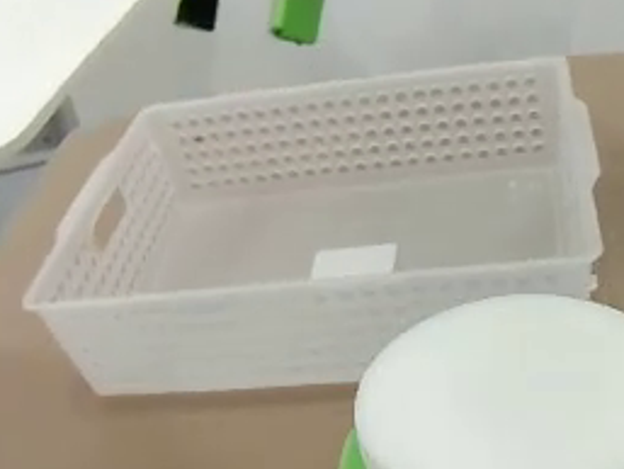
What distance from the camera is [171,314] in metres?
0.42

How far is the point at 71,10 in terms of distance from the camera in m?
1.14

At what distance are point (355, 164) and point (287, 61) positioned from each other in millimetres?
907

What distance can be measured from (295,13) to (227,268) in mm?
223

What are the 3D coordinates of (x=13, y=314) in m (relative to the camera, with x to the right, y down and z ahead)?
(-0.204, 0.053, 0.575)

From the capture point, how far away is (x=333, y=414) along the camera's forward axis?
1.410 ft

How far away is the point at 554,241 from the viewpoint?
0.50 m

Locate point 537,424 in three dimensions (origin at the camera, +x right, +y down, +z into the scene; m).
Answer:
(0.031, 0.027, 0.118)

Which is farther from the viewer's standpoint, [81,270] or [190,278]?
[190,278]

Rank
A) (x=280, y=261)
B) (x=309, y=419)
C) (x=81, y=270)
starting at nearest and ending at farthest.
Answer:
1. (x=309, y=419)
2. (x=81, y=270)
3. (x=280, y=261)

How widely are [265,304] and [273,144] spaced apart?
20.4 centimetres

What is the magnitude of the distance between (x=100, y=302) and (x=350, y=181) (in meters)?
0.23

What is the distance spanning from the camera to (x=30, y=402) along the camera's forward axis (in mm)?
495

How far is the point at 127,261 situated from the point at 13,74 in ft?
1.76

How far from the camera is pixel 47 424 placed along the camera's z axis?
1.565 feet

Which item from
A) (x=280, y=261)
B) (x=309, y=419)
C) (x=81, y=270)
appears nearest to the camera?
(x=309, y=419)

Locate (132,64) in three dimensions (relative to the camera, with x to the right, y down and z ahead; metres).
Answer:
(-0.319, -0.290, 1.497)

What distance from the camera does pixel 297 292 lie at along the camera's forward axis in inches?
15.91

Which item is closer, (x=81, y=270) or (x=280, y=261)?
(x=81, y=270)

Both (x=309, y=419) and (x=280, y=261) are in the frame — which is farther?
(x=280, y=261)

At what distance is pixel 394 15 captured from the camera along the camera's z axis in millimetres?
1419

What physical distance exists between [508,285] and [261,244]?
22.2 centimetres

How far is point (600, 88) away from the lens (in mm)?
640
